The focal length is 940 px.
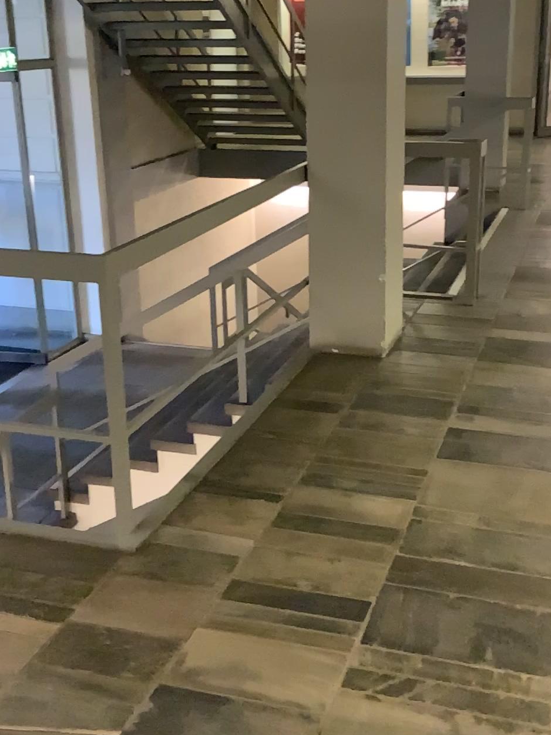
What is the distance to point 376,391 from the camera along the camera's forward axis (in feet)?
13.0

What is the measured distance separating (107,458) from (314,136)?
1.83 m

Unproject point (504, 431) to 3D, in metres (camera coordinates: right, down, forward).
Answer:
(0.87, 0.25, 3.57)

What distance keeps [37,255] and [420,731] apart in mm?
1665

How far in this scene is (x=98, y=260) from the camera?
274cm

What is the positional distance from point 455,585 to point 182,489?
962 millimetres

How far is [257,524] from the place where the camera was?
3.00 meters

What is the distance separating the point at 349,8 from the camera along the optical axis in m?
3.91

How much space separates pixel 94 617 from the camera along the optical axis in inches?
101

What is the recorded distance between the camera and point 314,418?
373 cm

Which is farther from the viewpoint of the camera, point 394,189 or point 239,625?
point 394,189

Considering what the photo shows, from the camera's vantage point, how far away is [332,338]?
442cm

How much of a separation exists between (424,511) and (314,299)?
5.20 feet

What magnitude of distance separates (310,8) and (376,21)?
30cm

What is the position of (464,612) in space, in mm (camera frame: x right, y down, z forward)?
(501, 647, 2516)

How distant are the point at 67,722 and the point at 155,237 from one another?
1412 mm

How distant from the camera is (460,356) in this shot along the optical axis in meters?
4.31

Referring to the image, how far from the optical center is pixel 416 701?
220 centimetres

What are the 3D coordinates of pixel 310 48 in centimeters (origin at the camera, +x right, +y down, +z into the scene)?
(15, -138, 397)
